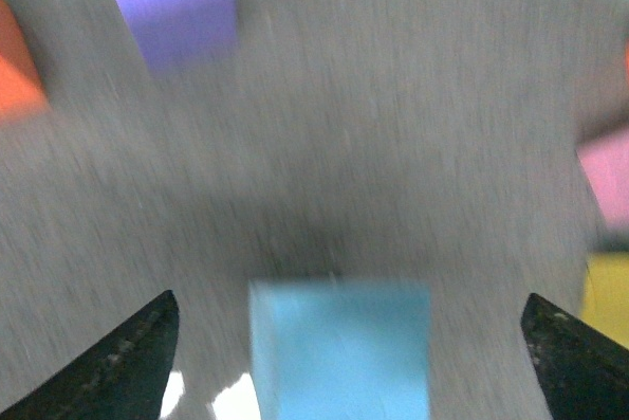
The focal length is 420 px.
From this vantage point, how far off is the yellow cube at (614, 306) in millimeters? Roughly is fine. 294 millimetres
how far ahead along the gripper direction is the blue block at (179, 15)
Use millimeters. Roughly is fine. 172 millimetres
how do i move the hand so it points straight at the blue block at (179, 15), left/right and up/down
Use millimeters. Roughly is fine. 76 millimetres left and 58 millimetres up
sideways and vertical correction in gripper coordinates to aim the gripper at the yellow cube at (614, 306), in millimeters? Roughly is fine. 208 millimetres right and 123 millimetres down
